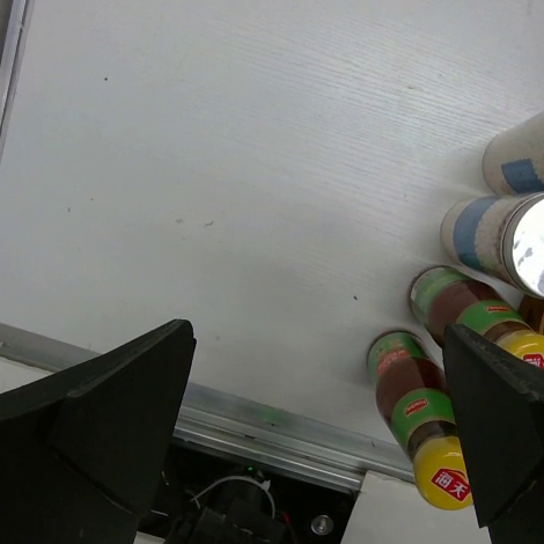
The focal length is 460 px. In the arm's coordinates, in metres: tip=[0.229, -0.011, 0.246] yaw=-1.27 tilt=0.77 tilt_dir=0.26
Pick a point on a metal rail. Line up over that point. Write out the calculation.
Metal rail: at (261, 418)
Going straight down, the gripper lands at: (315, 270)
Error right in the image: about -0.049 m
Error up in the image: about -0.135 m
Image right, in the arm's axes = (cos(yaw), sin(yaw)) = (cos(-1.27), sin(-1.27)) = (0.296, -0.955)
Image up, in the arm's axes = (-sin(yaw), cos(yaw)) = (0.955, 0.296)
Move = error right * image right + error up * image up = -0.049 * (0.296, -0.955) + (-0.135) * (0.955, 0.296) = (-0.143, 0.007) m
New position = tip + move = (0.229, -0.011) + (-0.143, 0.007) = (0.086, -0.004) m
Length of the move = sqrt((-0.143)^2 + 0.007^2) = 0.143 m
Lined up before the move (within 0.02 m)? 0.143 >= 0.02, so no
